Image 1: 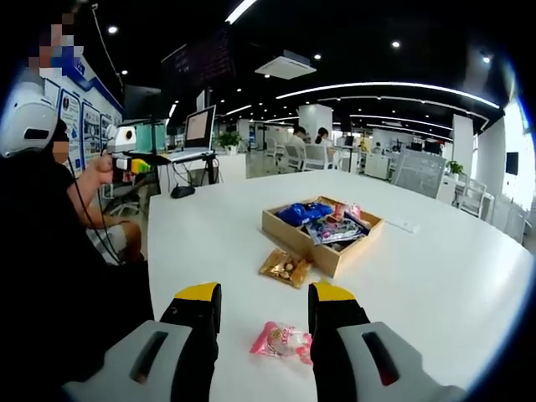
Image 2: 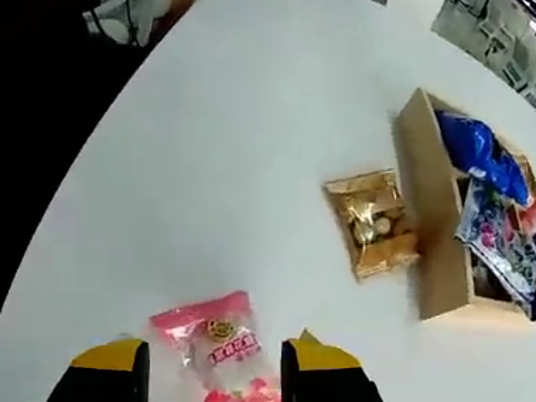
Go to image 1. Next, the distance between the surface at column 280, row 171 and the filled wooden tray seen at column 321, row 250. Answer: 4.07m
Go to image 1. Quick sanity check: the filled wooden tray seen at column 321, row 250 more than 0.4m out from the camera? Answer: no
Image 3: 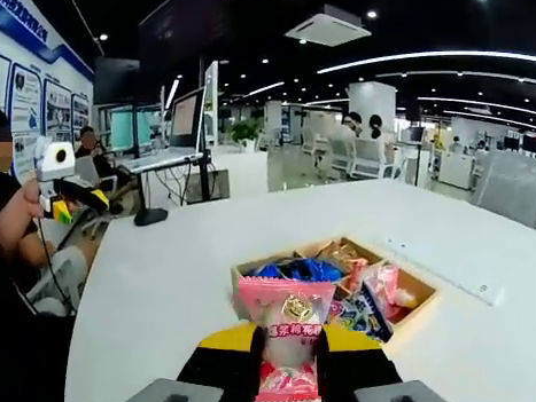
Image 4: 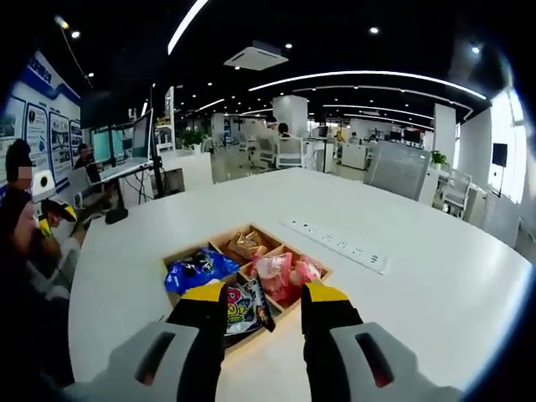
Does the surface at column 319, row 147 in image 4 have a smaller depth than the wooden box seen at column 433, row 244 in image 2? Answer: no
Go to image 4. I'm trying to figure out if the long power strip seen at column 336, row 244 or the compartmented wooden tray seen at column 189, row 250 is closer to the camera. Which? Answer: the compartmented wooden tray
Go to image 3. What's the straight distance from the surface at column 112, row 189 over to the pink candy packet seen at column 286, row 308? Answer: 2.99m
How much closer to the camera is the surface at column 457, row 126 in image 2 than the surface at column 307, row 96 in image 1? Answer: 4.45m
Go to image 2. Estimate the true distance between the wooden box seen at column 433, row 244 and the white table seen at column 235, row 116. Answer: 0.18m
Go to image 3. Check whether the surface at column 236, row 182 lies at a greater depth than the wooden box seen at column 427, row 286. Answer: yes
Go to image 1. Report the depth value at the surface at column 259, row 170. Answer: 4.50m
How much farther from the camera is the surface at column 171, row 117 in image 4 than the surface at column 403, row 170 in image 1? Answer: 1.72m
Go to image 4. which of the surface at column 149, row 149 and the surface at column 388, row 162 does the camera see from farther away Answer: the surface at column 388, row 162
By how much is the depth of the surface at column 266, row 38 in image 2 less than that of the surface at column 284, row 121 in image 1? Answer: 4.72m
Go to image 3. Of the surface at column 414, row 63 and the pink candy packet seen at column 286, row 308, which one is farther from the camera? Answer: the surface at column 414, row 63
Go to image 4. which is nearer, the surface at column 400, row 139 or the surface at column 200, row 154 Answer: the surface at column 200, row 154
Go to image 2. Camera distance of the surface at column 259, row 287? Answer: 0.16m
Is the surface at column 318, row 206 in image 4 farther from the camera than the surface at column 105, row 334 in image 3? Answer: yes
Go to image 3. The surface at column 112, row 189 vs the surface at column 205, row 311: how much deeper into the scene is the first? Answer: 2.14m
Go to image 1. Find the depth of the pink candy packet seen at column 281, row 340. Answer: 0.13m
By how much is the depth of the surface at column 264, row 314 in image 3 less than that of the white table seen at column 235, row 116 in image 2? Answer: 0.12m
